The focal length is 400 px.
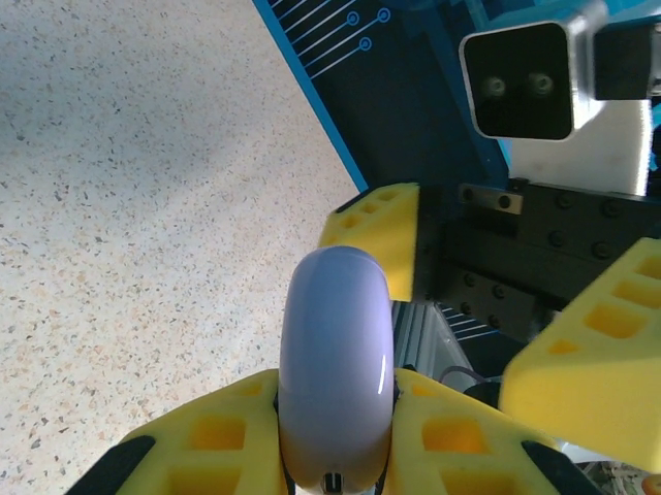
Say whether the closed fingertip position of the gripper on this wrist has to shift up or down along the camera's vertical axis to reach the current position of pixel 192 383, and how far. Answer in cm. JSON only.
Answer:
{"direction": "down", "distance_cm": 5.5}

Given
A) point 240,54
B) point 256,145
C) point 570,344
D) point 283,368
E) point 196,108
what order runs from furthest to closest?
point 240,54 → point 256,145 → point 196,108 → point 570,344 → point 283,368

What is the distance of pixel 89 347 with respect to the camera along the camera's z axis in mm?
216

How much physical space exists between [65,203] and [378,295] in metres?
0.228

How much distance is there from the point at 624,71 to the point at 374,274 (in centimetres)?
11.1

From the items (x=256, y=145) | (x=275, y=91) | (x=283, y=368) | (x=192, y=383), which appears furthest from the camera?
(x=275, y=91)

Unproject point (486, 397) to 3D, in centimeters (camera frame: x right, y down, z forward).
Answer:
(15.5, 14.9, 39.6)

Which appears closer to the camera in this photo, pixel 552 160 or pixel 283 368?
pixel 283 368

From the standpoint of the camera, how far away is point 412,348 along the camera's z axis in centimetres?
58.0

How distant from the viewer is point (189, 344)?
0.270m

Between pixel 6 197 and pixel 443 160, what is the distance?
21.37 inches

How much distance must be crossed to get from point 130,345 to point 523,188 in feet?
0.741

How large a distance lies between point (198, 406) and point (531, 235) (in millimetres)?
142

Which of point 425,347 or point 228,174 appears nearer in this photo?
point 228,174

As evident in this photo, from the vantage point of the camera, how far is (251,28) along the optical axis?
0.488m

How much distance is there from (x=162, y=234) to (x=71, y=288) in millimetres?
73

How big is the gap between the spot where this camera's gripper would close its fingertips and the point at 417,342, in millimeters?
539

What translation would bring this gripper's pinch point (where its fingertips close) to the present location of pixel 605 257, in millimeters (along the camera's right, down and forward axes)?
(96, -31, 47)

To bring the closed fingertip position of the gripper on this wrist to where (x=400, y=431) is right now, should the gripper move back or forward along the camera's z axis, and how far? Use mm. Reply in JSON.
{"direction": "back", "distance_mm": 23}

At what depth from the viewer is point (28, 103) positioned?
0.230m

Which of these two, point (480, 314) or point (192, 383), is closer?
point (480, 314)

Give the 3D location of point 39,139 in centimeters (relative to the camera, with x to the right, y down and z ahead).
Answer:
(-16.8, -6.2, 22.9)

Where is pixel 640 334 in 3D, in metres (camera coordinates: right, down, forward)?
(0.068, 0.019, 0.088)

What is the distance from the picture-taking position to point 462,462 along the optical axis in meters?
0.061

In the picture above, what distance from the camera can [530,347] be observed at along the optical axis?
9.3cm

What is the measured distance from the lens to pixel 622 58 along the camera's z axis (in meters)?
0.121

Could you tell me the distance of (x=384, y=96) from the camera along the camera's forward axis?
593 mm
